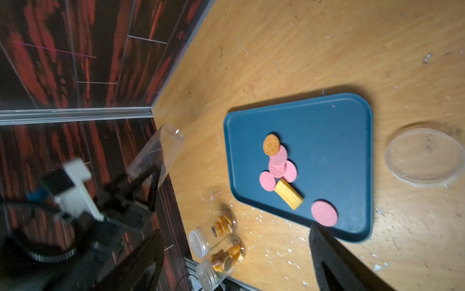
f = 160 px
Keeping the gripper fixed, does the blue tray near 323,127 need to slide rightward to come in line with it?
Nope.

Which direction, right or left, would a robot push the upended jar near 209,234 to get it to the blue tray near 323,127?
Right.

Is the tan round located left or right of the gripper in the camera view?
Right.

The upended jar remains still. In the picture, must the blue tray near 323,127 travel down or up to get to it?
Down.

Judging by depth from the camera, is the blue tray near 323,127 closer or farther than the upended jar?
Closer.

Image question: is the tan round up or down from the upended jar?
Up.

